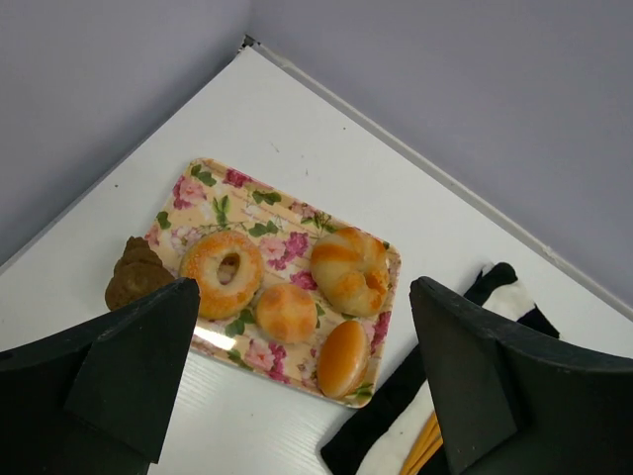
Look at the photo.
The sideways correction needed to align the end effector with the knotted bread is 4.2 cm right.
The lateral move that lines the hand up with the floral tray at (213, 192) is 12.0 cm left.
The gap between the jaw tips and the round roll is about 25.9 cm.
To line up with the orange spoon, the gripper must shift right.
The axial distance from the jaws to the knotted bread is 17.1 cm.
